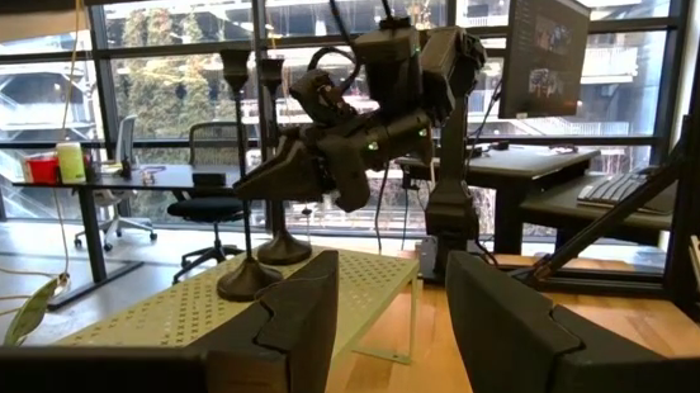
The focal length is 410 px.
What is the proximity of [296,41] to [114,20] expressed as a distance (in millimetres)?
1628

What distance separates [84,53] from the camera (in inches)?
142.83

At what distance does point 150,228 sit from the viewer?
3725mm

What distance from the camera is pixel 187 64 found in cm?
352.0

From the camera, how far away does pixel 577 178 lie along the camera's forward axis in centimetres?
128.9

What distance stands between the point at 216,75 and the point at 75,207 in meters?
1.903

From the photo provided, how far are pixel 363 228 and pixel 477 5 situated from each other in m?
1.957

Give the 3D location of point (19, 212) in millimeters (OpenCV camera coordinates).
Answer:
(-3347, 160, 4143)

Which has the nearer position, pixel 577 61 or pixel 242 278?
pixel 242 278

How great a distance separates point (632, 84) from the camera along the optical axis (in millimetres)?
3078

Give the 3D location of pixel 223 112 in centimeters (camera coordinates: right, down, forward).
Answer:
(-109.3, -73.1, 356.3)

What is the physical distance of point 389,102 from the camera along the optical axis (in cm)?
41.2

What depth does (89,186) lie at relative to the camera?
7.309ft

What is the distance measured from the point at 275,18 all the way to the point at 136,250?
2260mm

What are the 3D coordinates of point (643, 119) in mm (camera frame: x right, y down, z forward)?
(2268, -593, 3117)

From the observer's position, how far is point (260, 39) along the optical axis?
3.386 m

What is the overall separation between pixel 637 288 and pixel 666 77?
3189mm

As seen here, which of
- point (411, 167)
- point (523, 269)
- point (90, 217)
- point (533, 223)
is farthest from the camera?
point (90, 217)

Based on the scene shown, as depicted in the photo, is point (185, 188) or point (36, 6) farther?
point (36, 6)

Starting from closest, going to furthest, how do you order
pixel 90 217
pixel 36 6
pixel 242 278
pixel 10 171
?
pixel 242 278 < pixel 90 217 < pixel 36 6 < pixel 10 171

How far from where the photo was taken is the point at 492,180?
1100mm

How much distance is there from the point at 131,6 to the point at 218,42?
0.835 m

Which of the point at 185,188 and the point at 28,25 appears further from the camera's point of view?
the point at 28,25
